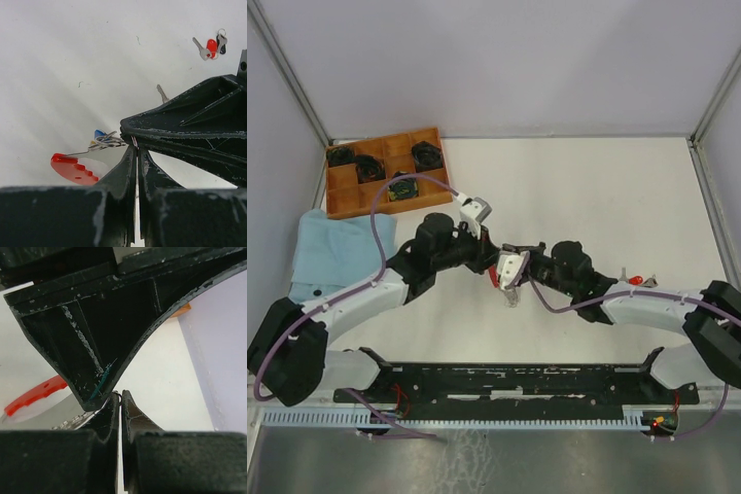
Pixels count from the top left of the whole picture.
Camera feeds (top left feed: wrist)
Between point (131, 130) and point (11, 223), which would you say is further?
point (131, 130)

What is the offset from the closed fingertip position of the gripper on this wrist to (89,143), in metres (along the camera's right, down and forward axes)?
(-0.056, 0.008, 0.126)

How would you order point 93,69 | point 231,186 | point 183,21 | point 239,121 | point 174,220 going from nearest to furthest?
point 174,220
point 239,121
point 93,69
point 231,186
point 183,21

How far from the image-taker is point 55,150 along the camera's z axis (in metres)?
0.260

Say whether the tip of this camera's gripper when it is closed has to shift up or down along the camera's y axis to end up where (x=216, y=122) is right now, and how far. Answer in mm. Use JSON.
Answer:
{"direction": "up", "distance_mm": 20}

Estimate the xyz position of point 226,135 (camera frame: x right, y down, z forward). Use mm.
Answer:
(52, 6, 98)

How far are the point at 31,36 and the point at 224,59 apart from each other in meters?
0.363

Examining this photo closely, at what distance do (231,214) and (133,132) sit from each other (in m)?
0.097

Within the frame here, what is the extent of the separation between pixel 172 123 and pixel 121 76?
209 millimetres

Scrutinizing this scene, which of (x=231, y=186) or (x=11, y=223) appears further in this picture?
(x=231, y=186)

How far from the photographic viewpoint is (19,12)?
0.290 meters

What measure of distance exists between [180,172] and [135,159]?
221mm

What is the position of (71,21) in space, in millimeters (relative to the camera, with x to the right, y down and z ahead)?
(-79, -156, 312)

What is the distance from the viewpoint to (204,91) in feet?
0.453

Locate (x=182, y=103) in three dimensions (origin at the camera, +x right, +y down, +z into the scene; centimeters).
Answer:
(4.1, -1.4, 13.8)

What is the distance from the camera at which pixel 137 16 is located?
14.11 inches

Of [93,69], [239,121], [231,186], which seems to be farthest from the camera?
[231,186]

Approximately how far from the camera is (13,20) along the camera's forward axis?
0.932 ft

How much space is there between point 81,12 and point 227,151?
1.040ft

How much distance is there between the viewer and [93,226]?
3.0 cm

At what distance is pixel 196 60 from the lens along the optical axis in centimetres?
37.9

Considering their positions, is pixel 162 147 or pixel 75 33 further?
pixel 75 33

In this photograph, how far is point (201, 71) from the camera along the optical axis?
14.81 inches

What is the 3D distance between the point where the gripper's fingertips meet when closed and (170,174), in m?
0.175

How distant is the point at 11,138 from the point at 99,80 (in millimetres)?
138

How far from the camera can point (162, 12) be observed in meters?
0.382

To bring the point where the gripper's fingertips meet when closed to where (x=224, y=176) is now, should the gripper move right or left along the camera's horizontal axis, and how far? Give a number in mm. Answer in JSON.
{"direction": "right", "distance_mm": 47}
